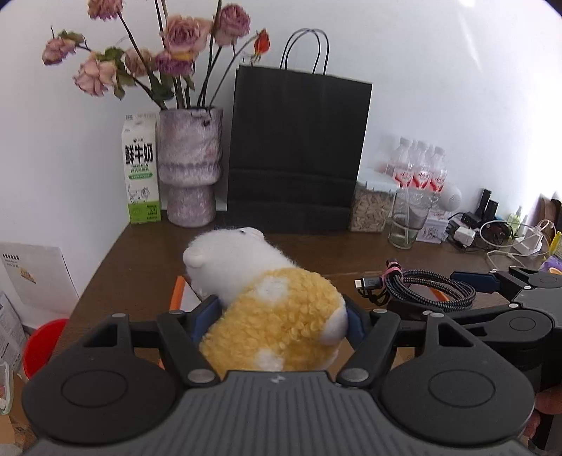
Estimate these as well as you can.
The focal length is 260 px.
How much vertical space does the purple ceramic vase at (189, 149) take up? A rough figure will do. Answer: 23 cm
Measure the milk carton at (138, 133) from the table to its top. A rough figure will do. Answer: 22 cm
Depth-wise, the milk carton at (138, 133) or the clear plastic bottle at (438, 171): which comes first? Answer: the milk carton
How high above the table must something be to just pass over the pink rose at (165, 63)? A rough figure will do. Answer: 33 cm
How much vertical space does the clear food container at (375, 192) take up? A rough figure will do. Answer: 13 cm
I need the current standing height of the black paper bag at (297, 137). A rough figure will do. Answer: 31 cm
